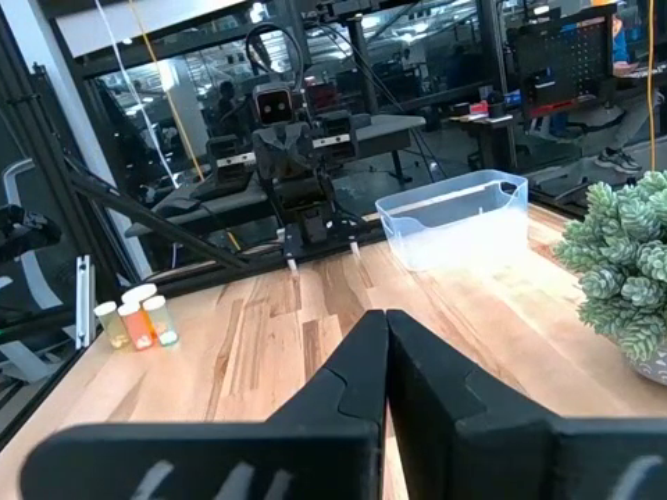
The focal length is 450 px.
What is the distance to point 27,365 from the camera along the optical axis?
4.951 feet

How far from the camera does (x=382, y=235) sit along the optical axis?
2.504 feet

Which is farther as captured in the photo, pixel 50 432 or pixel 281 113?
pixel 281 113

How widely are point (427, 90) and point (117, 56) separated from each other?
2.39 m

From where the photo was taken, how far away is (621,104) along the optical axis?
9.645ft

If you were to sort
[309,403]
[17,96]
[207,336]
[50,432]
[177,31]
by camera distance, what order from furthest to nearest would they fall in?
[177,31]
[17,96]
[207,336]
[50,432]
[309,403]

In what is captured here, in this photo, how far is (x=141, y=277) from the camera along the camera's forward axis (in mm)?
868

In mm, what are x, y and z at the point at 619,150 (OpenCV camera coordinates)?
(2045, -712, 3137)

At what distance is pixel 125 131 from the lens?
11.789 ft

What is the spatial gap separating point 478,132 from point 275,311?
2.26 meters

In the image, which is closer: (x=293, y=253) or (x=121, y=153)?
(x=293, y=253)

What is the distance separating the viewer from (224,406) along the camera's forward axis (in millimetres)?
430

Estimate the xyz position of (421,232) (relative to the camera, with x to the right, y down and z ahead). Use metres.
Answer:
(0.116, -0.023, 0.589)

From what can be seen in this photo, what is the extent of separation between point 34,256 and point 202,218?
821 millimetres

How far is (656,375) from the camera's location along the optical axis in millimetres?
294

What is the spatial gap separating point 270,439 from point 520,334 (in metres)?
0.43

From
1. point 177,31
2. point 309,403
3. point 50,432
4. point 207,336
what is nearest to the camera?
point 309,403

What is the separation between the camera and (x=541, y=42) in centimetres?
209.6

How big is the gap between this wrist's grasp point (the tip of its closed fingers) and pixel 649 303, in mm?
236

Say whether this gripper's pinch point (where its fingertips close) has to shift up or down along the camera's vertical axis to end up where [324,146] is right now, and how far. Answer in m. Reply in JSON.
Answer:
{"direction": "up", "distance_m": 0.153}

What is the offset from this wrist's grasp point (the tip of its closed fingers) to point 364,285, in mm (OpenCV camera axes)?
(29, 29, 499)

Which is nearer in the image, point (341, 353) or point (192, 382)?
point (341, 353)

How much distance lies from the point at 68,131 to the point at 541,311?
11.823ft

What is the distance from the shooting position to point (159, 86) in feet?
11.45

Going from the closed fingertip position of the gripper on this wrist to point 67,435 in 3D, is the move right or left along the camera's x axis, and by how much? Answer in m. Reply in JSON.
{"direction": "left", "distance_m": 0.034}

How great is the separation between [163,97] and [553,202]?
11.404 ft

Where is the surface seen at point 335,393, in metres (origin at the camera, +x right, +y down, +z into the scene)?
(0.000, 0.021, 0.065)
